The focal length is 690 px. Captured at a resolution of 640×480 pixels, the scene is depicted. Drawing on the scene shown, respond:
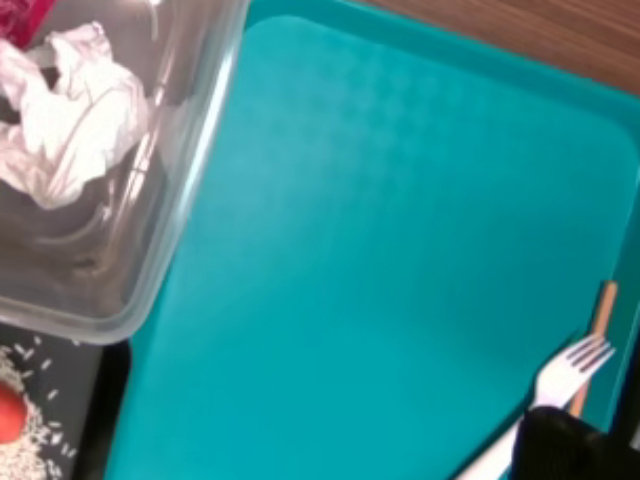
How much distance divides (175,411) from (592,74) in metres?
0.322

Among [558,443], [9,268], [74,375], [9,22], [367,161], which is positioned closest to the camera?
[558,443]

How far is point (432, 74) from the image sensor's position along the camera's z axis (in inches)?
16.09

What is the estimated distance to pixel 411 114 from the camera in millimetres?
408

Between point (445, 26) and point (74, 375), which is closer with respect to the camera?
point (74, 375)

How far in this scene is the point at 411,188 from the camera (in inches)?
16.31

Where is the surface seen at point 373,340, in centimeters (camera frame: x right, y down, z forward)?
(2.9, 5.8, 41.8)

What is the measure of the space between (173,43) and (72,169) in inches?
3.69

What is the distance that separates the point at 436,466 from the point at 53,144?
299 millimetres

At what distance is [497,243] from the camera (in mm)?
439

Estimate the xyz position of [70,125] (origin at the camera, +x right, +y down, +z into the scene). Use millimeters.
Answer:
(-115, -53, 299)

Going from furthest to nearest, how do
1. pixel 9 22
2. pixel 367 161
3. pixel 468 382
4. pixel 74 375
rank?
pixel 468 382, pixel 367 161, pixel 74 375, pixel 9 22

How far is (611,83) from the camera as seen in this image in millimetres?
455

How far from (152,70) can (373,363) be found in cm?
21.2

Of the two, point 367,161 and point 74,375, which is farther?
point 367,161

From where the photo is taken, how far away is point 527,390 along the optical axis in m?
0.459

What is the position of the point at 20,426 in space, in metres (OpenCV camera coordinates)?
(-0.149, 0.094, 0.326)

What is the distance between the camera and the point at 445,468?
17.55 inches

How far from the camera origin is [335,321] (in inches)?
16.07

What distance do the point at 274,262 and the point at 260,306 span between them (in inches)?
1.03

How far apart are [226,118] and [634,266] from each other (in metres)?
0.272

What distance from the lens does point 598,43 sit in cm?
44.8

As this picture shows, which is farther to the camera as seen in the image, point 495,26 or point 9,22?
point 495,26
